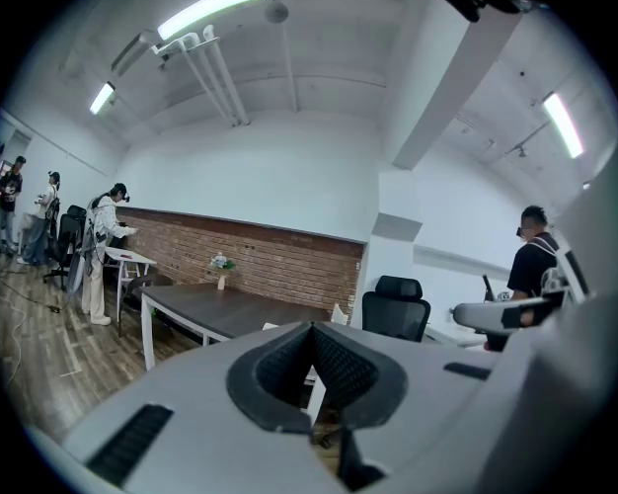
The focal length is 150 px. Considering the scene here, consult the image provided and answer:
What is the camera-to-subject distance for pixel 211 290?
1.108 metres

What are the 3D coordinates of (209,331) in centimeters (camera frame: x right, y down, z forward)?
(-45.3, 38.7, 55.4)

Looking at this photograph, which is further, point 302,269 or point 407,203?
point 302,269

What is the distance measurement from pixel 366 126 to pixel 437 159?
93.9 centimetres

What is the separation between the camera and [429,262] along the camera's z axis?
1.266 metres

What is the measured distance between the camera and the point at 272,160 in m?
1.457

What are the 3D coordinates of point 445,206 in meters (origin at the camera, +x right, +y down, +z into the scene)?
(1.393, -0.406, 1.173)

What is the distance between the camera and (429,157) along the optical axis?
1.257m

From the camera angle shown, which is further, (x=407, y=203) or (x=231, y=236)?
(x=231, y=236)

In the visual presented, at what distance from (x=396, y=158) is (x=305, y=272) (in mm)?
1321

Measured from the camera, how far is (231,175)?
146.8 cm

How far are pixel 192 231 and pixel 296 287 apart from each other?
1451mm

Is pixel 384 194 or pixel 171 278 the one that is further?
pixel 171 278

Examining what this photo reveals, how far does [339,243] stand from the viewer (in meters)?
1.411

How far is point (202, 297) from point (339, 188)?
4.784 ft

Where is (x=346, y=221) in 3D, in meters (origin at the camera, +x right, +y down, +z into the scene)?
(0.331, -0.225, 1.296)

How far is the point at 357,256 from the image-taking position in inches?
54.29

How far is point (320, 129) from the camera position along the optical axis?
1.496 meters

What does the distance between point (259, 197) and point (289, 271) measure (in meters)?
0.792

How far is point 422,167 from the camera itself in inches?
48.81

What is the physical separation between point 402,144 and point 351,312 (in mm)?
1523
